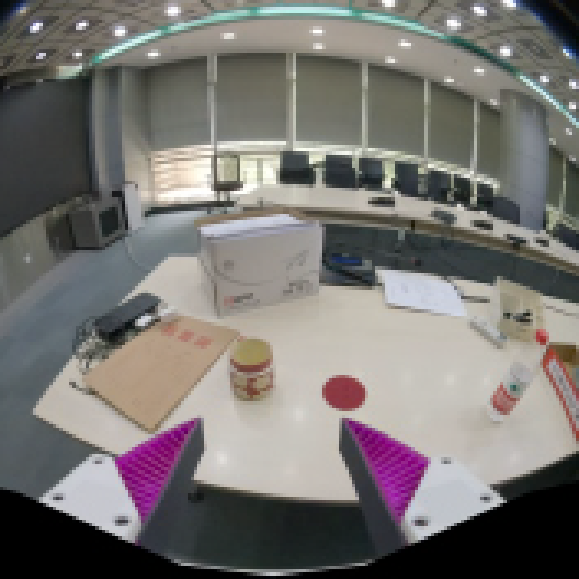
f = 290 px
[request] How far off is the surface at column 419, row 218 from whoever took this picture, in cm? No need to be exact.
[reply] about 192 cm
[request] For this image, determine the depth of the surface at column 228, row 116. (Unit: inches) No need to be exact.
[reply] about 175 in
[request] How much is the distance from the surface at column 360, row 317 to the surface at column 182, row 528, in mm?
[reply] about 1143 mm
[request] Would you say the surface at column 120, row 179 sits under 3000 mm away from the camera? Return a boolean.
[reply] false
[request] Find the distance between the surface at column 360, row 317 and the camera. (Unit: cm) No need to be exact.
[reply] about 79 cm
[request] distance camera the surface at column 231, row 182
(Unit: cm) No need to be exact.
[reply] about 439 cm
